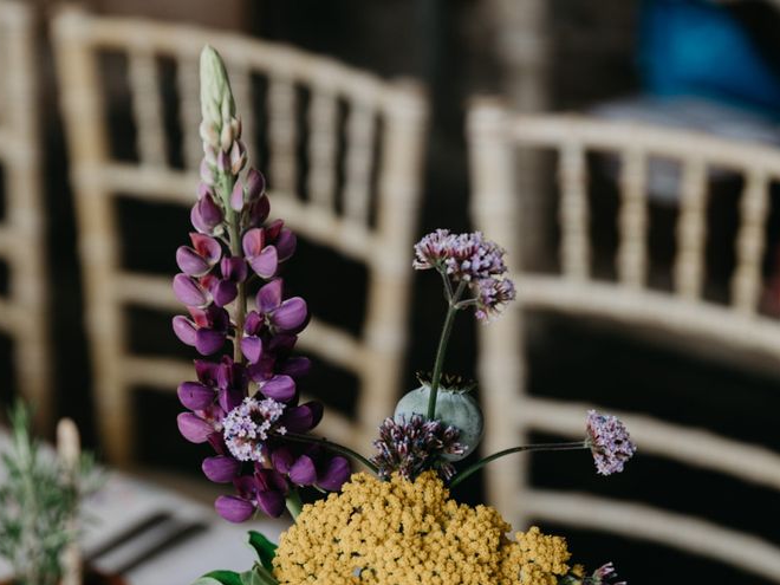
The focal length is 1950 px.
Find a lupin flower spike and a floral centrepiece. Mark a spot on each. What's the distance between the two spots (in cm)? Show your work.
Lupin flower spike: at (258, 337), depth ≈ 74.0 cm
Floral centrepiece: at (387, 521), depth ≈ 72.5 cm
Gap in the image plane ≈ 8.5 cm
Depth gap = 74.0 − 72.5 = 1.5 cm
Distance = √(gap in the image plane² + depth gap²) = √(8.5² + 1.5²) = 8.6 cm
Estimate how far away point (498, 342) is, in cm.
143.4
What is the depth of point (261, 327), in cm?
74.4
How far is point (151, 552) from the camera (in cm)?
122.5
